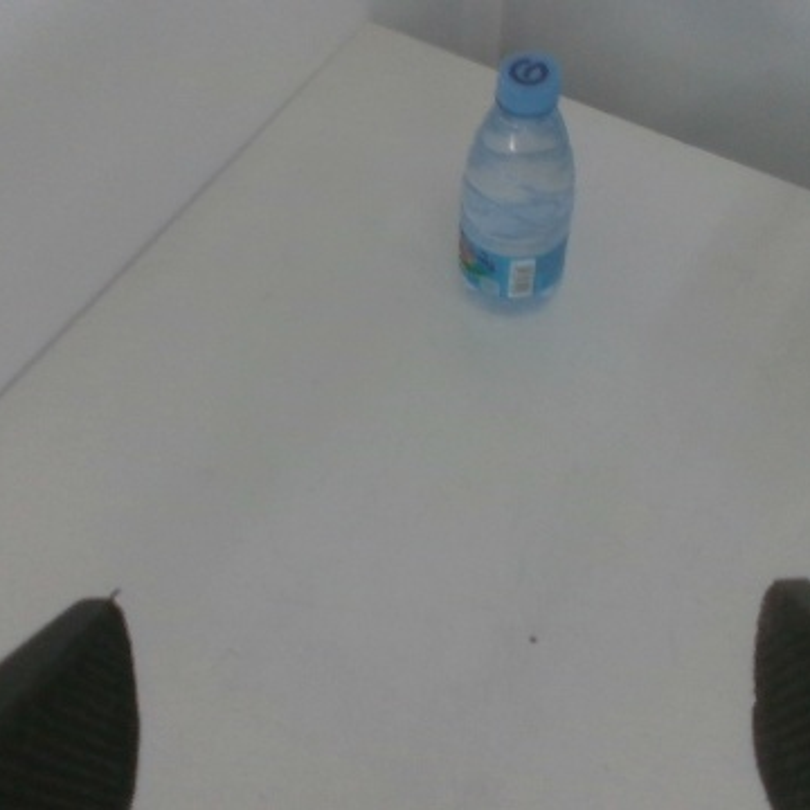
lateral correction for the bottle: right
